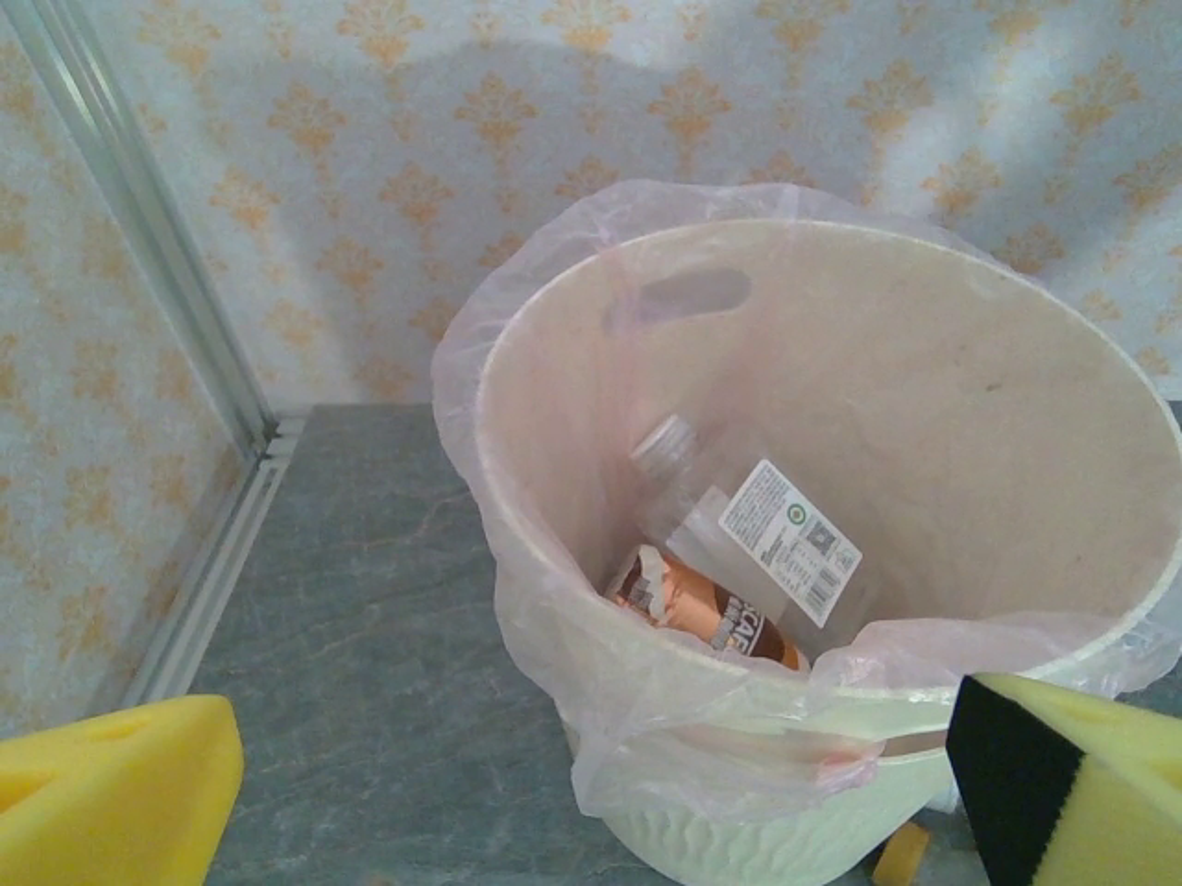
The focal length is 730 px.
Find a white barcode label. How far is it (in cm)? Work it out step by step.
Location: (769, 515)
Endpoints: (740, 489), (840, 590)
Size in the image = √((840 - 740)² + (590 - 489)²) = 142 px
Physical size ≈ 8.3 cm
Depth = focal length × physical size / size in the image = 730 × 8.3 / 142 = 42.7 cm
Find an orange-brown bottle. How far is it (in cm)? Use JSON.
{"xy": [654, 582], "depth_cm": 37.3}
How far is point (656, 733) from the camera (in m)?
0.225
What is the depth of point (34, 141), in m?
0.488
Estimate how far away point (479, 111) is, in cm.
53.5
